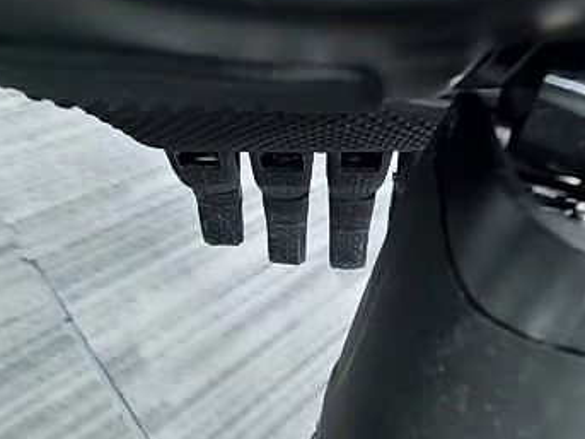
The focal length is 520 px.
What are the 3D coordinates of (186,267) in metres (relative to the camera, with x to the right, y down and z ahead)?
(-0.134, 0.062, 0.666)

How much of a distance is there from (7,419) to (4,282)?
0.459 ft

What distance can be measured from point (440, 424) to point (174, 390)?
0.61 meters

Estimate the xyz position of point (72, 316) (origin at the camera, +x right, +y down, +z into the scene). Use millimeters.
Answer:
(-244, 109, 588)

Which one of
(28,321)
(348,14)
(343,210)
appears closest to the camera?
(348,14)

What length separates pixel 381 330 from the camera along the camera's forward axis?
66 millimetres

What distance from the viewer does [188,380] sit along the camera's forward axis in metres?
0.63

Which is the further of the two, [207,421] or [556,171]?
[207,421]

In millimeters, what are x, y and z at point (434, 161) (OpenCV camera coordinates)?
(17, -7, 62)

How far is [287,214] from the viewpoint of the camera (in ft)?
0.54

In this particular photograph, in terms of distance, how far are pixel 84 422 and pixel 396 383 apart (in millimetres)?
588

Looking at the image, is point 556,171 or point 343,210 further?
point 343,210

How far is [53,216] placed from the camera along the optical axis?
2.001 feet

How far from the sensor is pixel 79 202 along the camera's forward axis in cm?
62.7

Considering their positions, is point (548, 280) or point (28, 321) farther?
point (28, 321)

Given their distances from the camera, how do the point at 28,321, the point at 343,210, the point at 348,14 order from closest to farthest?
the point at 348,14 → the point at 343,210 → the point at 28,321

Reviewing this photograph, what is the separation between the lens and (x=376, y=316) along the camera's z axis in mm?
67

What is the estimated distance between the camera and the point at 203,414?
62.6 cm

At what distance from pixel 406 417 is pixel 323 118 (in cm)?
4.4

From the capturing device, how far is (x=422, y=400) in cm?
6.1

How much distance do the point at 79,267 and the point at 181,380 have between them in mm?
178

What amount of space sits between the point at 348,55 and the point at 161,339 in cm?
61.7

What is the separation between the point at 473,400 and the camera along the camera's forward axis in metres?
0.06
